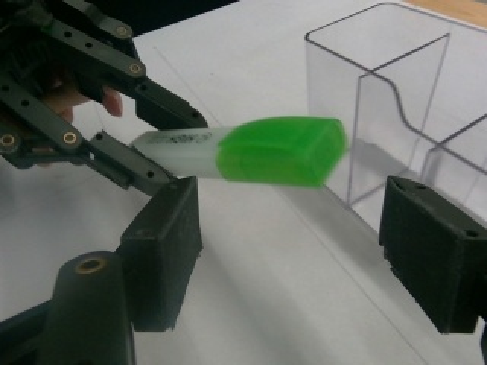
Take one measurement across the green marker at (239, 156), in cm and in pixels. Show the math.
Actual size: about 1.9 cm
Edges: (239, 126), (239, 180)
Size in the image = 180 - 126 = 54 px
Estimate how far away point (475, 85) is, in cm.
16.8
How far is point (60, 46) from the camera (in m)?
0.152
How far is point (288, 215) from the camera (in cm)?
21.6
